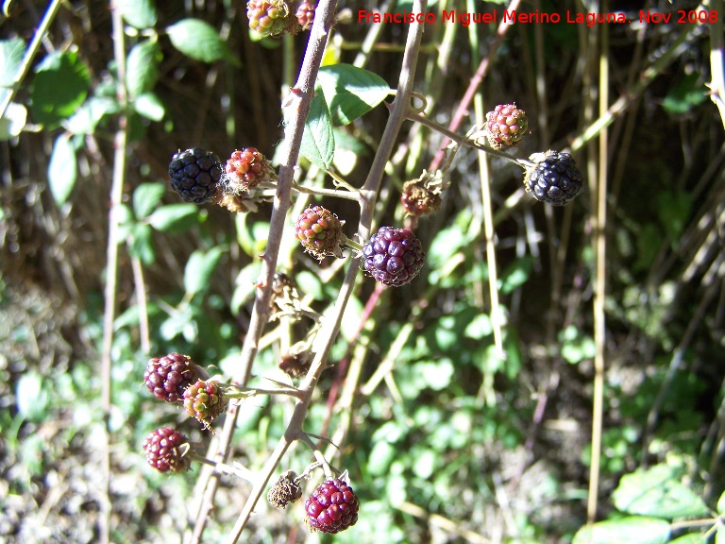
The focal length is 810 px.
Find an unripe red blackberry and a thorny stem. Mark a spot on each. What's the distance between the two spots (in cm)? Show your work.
Unripe red blackberry: at (394, 256), depth: about 18.2 cm
Thorny stem: at (466, 140), depth: about 19.9 cm
Gap across the image: about 3.4 cm
Depth gap = 19.9 - 18.2 = 1.7 cm
Straight-line distance = sqrt(gap across the image^2 + depth gap^2) = sqrt(3.4^2 + 1.7^2) = 3.8 cm
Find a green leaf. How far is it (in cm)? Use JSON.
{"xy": [625, 532], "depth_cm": 26.1}
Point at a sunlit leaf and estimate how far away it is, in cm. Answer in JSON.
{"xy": [318, 134], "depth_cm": 20.4}
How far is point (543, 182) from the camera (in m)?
0.196
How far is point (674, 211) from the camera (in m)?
0.355
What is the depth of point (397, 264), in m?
0.182
